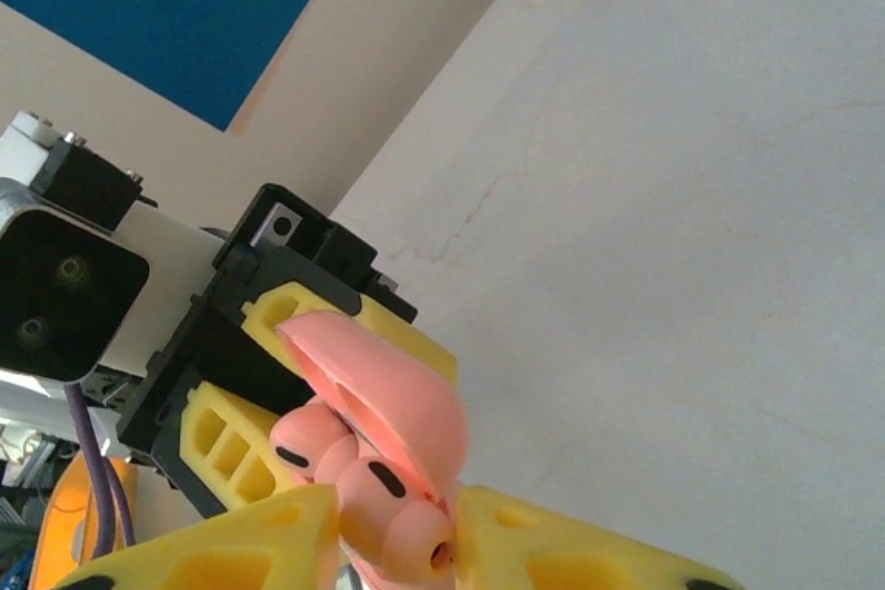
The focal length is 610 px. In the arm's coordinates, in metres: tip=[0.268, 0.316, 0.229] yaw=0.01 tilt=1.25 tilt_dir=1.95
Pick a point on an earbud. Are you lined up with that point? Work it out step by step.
Earbud: at (394, 526)
Spot straight below the gripper: (404, 513)
Error right in the image ≈ -0.002 m
Error up in the image ≈ -0.002 m
Image right, in the arm's axes = (cos(yaw), sin(yaw)) = (cos(0.01), sin(0.01)) = (1.000, 0.010)
Image up, in the arm's axes = (-sin(yaw), cos(yaw)) = (-0.010, 1.000)
Move = error right · image right + error up · image up = -0.002 · (1.000, 0.010) + (-0.002) · (-0.010, 1.000) = (-0.002, -0.002) m
New position = tip + move = (0.268, 0.316) + (-0.002, -0.002) = (0.266, 0.314) m
Distance to move = √((-0.002)² + (-0.002)²) = 0.003 m
Lined up (within 0.02 m)? 0.003 < 0.02, so yes
